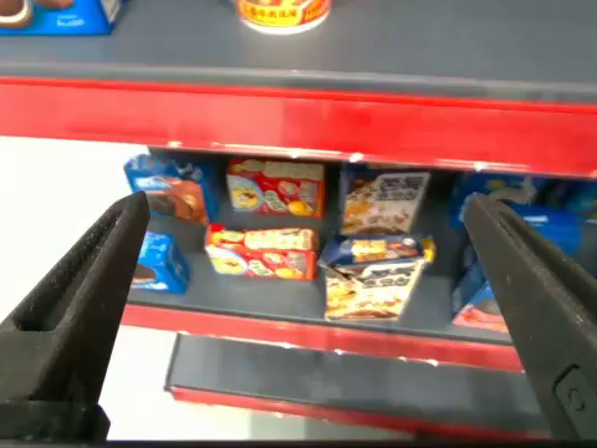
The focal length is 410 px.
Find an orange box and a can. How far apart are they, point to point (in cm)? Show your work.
Orange box: pixel (273, 253), depth ≈ 53.4 cm
Can: pixel (281, 18), depth ≈ 24.6 cm
Gap across the image ≈ 16.0 cm
Depth gap = 53.4 - 24.6 = 28.8 cm
Distance = √(gap across the image² + depth gap²) = √(16.0² + 28.8²) = 32.9 cm
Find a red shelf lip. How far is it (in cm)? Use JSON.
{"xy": [326, 337], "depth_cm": 56.7}
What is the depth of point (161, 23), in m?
0.266
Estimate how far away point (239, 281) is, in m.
0.590
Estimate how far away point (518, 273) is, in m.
0.096
